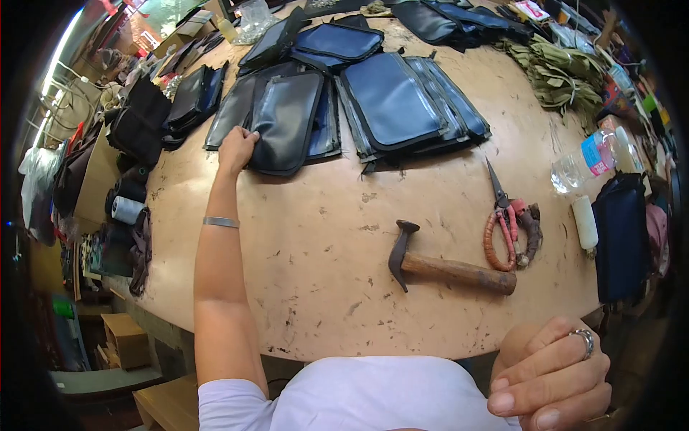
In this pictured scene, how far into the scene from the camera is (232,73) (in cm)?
47.1

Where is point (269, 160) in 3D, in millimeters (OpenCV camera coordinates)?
(-139, -100, 359)

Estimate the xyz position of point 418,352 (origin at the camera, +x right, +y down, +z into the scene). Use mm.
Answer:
(100, 193, 265)

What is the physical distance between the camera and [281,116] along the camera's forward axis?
36.4 centimetres

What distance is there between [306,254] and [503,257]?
30.3cm

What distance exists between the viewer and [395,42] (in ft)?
1.30

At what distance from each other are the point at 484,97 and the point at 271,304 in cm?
55.1

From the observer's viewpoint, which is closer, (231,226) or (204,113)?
(231,226)

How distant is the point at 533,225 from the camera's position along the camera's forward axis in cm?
26.0

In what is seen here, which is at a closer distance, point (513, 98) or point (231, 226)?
point (231, 226)

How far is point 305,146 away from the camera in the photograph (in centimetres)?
34.9

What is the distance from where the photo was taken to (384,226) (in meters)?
0.32

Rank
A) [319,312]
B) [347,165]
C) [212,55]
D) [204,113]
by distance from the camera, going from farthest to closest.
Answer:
1. [212,55]
2. [204,113]
3. [347,165]
4. [319,312]

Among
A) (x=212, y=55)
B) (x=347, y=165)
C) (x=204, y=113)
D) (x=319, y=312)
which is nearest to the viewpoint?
(x=319, y=312)

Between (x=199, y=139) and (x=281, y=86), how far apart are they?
0.810 ft

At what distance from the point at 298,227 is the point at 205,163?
0.28 m

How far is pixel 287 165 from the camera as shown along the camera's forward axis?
353 mm

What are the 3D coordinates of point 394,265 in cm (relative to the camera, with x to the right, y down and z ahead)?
(6.0, 6.2, 28.3)

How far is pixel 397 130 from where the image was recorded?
0.31 m

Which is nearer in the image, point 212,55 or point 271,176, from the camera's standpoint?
point 271,176

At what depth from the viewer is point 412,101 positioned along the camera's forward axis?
0.31 meters

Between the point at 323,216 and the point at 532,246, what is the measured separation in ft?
1.11

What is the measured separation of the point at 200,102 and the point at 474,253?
2.254ft
